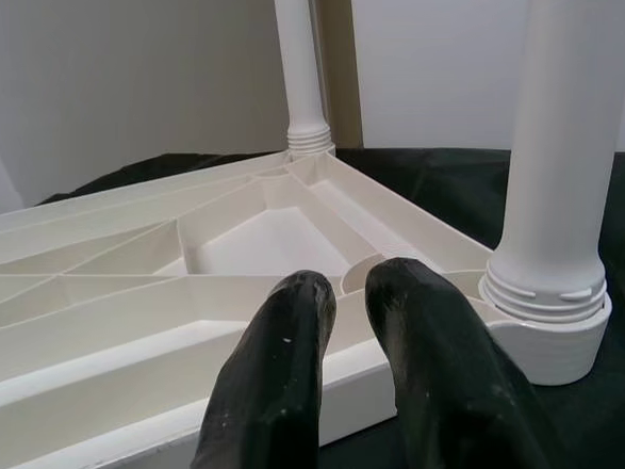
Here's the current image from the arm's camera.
* **range to the spot at column 557, row 78:** 147mm
* **measured depth of the spot at column 296, row 26:** 426mm
* **depth of the spot at column 408, row 165:** 439mm
* **the spot at column 588, row 158 camera distance:** 154mm
* **the spot at column 221, row 372 to the spot at column 408, row 165 straight line:** 397mm
* **measured depth of the spot at column 436, row 159:** 441mm
* **direct distance the spot at column 296, row 26–the spot at column 557, row 78:** 333mm
